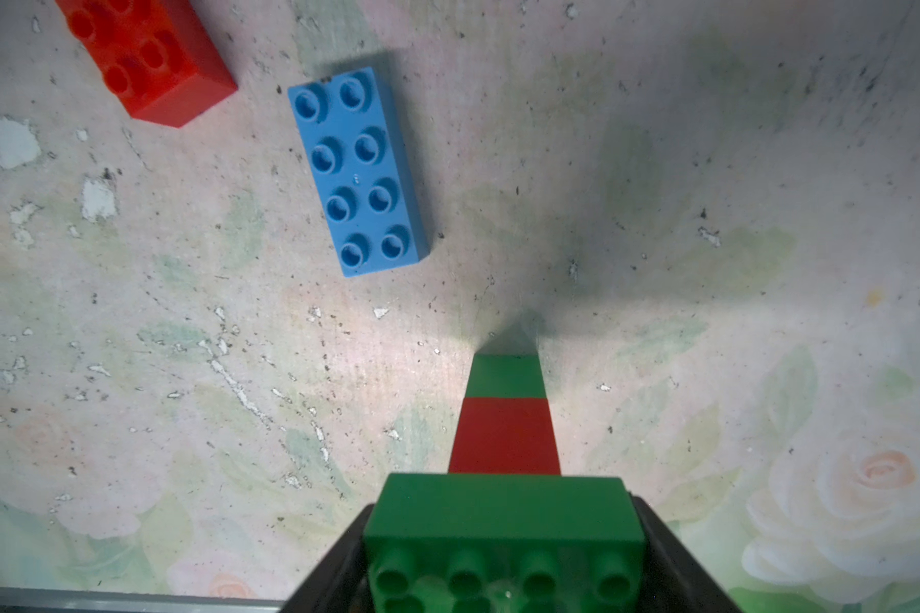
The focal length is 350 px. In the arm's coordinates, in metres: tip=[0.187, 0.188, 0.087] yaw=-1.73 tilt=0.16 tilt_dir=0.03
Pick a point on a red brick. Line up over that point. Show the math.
Red brick: pixel (505, 434)
Where the gripper would land: (497, 512)
Gap right in the image ≈ 0.002 m
Gap up in the image ≈ 0.007 m
Image right, in the arm's axes = (cos(yaw), sin(yaw)) = (cos(-1.73), sin(-1.73)) = (-0.159, -0.987)
Image up, in the arm's axes = (-sin(yaw), cos(yaw)) = (0.987, -0.159)
Move = gap right · image right + gap up · image up = 0.002 · (-0.159, -0.987) + 0.007 · (0.987, -0.159) = (0.007, -0.003) m
Target = tip + move = (0.187, 0.188) + (0.007, -0.003) = (0.194, 0.185) m
Distance to move = √(0.007² + (-0.003)²) = 0.008 m
Lined up to begin with (within 0.02 m)? 0.008 < 0.02, so yes
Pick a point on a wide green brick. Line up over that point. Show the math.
Wide green brick: pixel (505, 510)
Where the gripper would land: (497, 512)
Gap right in the image ≈ 0.002 m
Gap up in the image ≈ 0.017 m
Image right, in the arm's axes = (cos(yaw), sin(yaw)) = (cos(-1.73), sin(-1.73)) = (-0.159, -0.987)
Image up, in the arm's axes = (-sin(yaw), cos(yaw)) = (0.987, -0.159)
Move = gap right · image right + gap up · image up = 0.002 · (-0.159, -0.987) + 0.017 · (0.987, -0.159) = (0.016, -0.005) m
Target = tip + move = (0.187, 0.188) + (0.016, -0.005) = (0.203, 0.183) m
Distance to move = √(0.016² + (-0.005)²) = 0.017 m
Lined up to begin with (within 0.02 m)? 0.017 < 0.02, so yes
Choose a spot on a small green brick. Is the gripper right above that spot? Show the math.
Small green brick: pixel (506, 375)
Where the gripper would land: (497, 512)
Gap right in the image ≈ 0.003 m
Gap up in the image ≈ 0.010 m
Image right, in the arm's axes = (cos(yaw), sin(yaw)) = (cos(-1.73), sin(-1.73)) = (-0.159, -0.987)
Image up, in the arm's axes = (-sin(yaw), cos(yaw)) = (0.987, -0.159)
Move = gap right · image right + gap up · image up = 0.003 · (-0.159, -0.987) + 0.010 · (0.987, -0.159) = (0.009, -0.005) m
Target = tip + move = (0.187, 0.188) + (0.009, -0.005) = (0.196, 0.183) m
Distance to move = √(0.009² + (-0.005)²) = 0.010 m
Lined up (within 0.02 m)? 0.010 < 0.02, so yes
